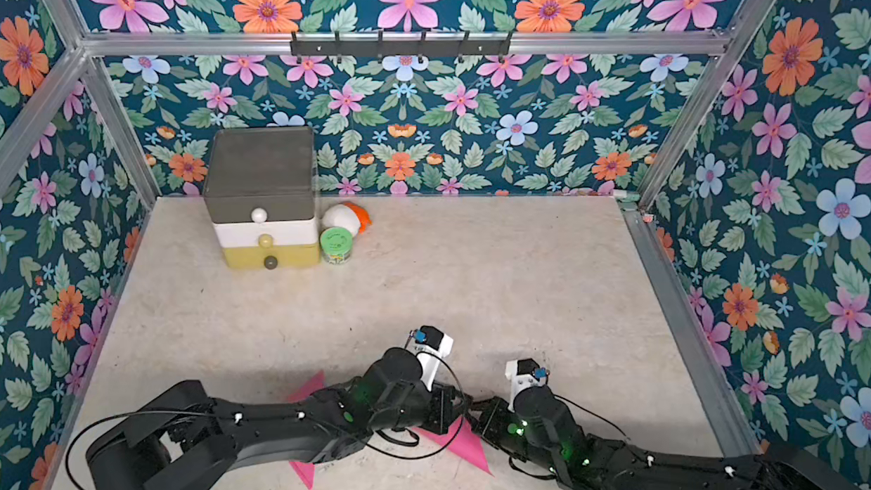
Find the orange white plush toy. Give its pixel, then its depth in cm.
(343, 214), 112.1 cm
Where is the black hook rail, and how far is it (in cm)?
(338, 48), 92.5 cm
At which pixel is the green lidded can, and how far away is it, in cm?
(337, 244), 107.0 cm
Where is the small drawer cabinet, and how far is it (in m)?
(261, 203), 0.932 m
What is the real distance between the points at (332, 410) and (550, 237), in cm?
72.5
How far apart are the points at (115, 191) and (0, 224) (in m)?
0.34
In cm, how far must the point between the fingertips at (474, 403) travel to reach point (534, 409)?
14.1
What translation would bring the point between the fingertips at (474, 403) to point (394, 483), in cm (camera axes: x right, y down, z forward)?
-12.3, 13.4, 2.1
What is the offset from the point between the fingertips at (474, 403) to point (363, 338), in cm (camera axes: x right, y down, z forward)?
-17.6, -6.8, 18.7
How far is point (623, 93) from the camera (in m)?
1.05
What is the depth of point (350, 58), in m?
0.99
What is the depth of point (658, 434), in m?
0.86
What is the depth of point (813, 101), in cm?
79.5
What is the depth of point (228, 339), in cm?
100.0
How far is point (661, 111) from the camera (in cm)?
108.7
